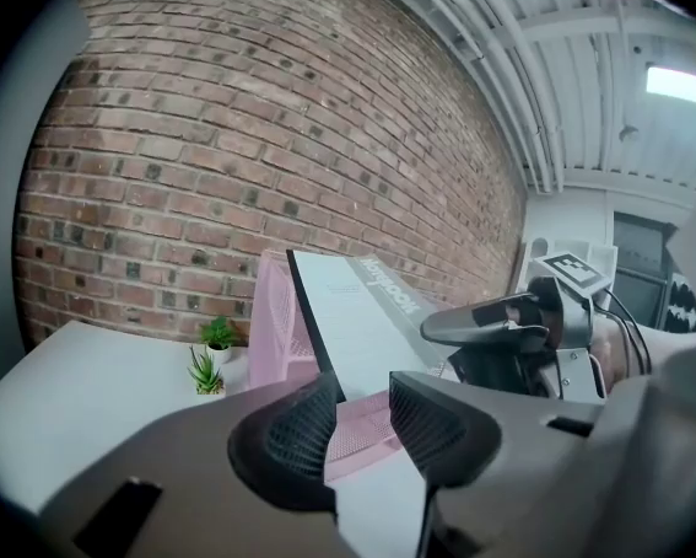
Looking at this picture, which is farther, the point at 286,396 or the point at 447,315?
the point at 447,315

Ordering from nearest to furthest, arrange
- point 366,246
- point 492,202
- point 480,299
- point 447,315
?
1. point 447,315
2. point 366,246
3. point 492,202
4. point 480,299

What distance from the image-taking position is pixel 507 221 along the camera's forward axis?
1.318 meters

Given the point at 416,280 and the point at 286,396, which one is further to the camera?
the point at 416,280

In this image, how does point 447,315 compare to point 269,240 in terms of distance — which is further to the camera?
point 269,240

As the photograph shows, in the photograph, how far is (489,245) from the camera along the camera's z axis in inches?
45.62

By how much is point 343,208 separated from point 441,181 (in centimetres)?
53.3

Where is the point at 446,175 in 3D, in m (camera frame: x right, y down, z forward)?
(0.455, -0.494, 0.741)

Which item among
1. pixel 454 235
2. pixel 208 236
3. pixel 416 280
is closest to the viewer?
pixel 208 236

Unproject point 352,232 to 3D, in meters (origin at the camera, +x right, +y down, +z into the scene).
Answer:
(0.015, -0.146, 0.576)

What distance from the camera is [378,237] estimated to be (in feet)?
2.068

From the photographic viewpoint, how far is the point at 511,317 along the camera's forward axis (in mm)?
113

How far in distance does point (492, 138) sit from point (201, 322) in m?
1.911

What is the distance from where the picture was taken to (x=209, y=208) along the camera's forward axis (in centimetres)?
36.8

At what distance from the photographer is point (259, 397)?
6.7 centimetres

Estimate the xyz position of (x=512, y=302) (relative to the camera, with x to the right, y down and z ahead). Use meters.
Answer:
(0.134, 0.019, 0.119)

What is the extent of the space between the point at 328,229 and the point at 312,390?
0.498 m

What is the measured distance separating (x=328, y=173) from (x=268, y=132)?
19.6cm

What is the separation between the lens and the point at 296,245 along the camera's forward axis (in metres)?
0.497

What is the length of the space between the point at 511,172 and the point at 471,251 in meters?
1.111

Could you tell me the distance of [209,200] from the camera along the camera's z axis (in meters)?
0.364

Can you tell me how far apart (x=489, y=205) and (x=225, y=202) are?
1466mm

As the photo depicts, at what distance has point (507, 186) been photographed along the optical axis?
3.944 feet
